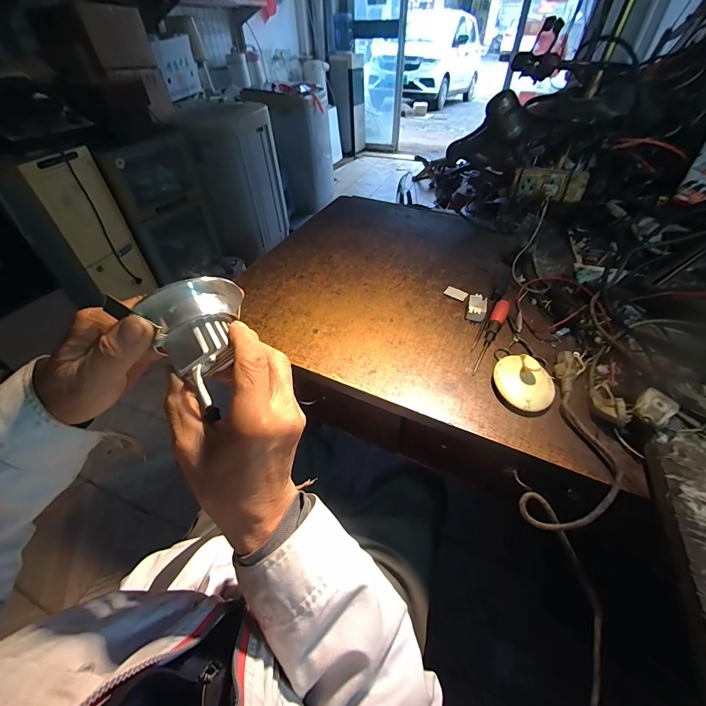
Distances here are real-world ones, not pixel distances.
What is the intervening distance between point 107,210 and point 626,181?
5.970ft

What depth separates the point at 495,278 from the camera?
2.108ft

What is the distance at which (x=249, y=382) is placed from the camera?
21.4 centimetres

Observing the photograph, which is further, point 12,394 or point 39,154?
point 39,154

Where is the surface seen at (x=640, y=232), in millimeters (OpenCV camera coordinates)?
(553, -231, 628)

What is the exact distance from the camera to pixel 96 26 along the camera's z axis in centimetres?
155.3

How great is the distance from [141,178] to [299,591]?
2.336m

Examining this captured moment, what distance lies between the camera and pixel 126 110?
138.6 centimetres

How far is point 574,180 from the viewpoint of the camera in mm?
651

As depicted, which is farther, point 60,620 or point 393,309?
point 393,309

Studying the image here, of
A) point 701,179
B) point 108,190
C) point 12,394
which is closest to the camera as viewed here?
point 12,394

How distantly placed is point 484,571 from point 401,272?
3.081 feet

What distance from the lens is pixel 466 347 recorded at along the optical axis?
0.513m

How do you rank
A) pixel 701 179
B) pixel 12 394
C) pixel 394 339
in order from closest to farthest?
1. pixel 12 394
2. pixel 394 339
3. pixel 701 179

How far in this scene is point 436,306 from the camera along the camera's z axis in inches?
23.02

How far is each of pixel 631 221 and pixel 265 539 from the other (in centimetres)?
82.0

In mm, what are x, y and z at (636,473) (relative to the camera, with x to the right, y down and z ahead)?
(330, 140, 381)

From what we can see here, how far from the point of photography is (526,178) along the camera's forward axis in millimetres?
684

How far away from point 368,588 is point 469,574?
39.66 inches

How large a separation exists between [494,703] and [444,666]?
0.187 metres

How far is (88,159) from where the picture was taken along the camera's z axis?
51.36 inches

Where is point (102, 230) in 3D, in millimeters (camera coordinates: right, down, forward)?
(-1071, -523, 1396)

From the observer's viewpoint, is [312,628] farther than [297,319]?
No
